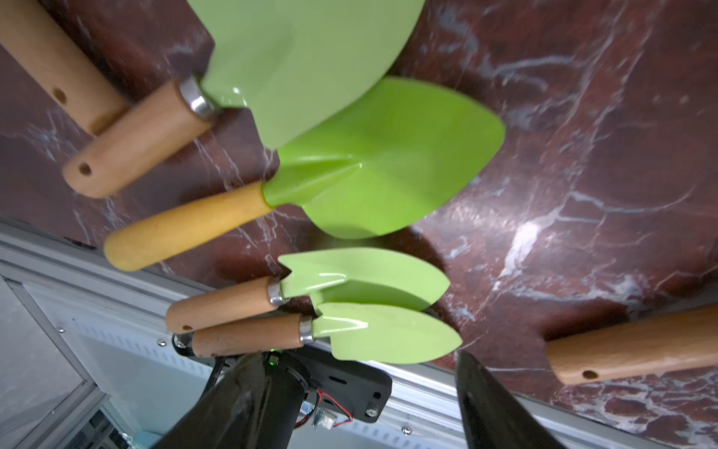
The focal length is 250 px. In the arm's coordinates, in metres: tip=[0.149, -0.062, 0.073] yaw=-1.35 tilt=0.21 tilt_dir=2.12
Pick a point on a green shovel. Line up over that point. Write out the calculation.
Green shovel: at (345, 275)
Where the gripper would land: (378, 260)
Offset right in the image ≈ -0.021 m
Offset up in the image ≈ -0.017 m
Image right, in the arm's axes = (cos(yaw), sin(yaw)) = (cos(-1.35), sin(-1.35)) = (0.219, -0.976)
Image up, in the arm's axes = (-sin(yaw), cos(yaw)) = (0.976, 0.219)
Move = offset right × image right + offset up × image up = -0.021 × (0.219, -0.976) + (-0.017) × (0.976, 0.219) = (-0.021, 0.017) m
Target = tip + move = (0.149, -0.062) + (-0.021, 0.017) = (0.128, -0.045) m
Length of the move = √((-0.021)² + 0.017²) = 0.027 m
Already lined up (within 0.02 m)? 0.027 ≥ 0.02, so no
